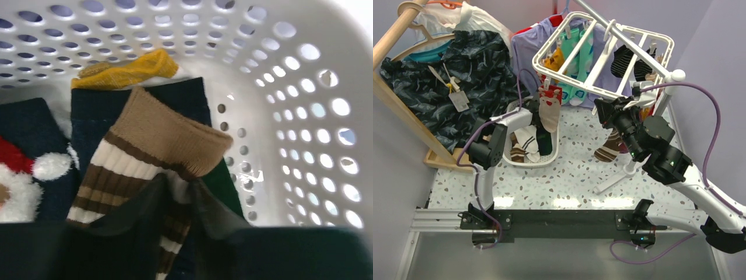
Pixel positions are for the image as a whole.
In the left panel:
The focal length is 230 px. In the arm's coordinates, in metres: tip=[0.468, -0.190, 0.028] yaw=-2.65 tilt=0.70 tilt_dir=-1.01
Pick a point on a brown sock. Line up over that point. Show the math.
Brown sock: pixel (169, 131)
Going straight down, the gripper lands at: (177, 179)
Offset right in the image ≈ -0.003 m
Offset up in the image ≈ 0.032 m
Image right, in the arm's axes = (cos(yaw), sin(yaw)) = (cos(-2.65), sin(-2.65)) = (-0.882, -0.472)
Image up, in the arm's axes = (-sin(yaw), cos(yaw)) = (0.472, -0.882)
Move = offset right · image right + offset up · image up = -0.003 · (-0.882, -0.472) + 0.032 · (0.472, -0.882) = (0.018, -0.027) m
Goal = tip + move = (0.468, -0.190) + (0.018, -0.027) = (0.486, -0.217) m
Length of the move = √(0.018² + (-0.027)²) = 0.032 m
Already lined up (within 0.02 m)? 0.032 ≥ 0.02, so no
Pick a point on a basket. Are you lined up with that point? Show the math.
Basket: pixel (280, 87)
Going straight down, the gripper lands at: (177, 179)
Offset right in the image ≈ 0.054 m
Offset up in the image ≈ 0.056 m
Image right, in the arm's axes = (cos(yaw), sin(yaw)) = (cos(-2.65), sin(-2.65)) = (-0.882, -0.472)
Image up, in the arm's axes = (-sin(yaw), cos(yaw)) = (0.472, -0.882)
Move = offset right · image right + offset up · image up = 0.054 · (-0.882, -0.472) + 0.056 · (0.472, -0.882) = (-0.021, -0.075) m
Goal = tip + move = (0.468, -0.190) + (-0.021, -0.075) = (0.447, -0.265) m
Length of the move = √((-0.021)² + (-0.075)²) = 0.078 m
Lined up (within 0.02 m)? 0.078 ≥ 0.02, so no
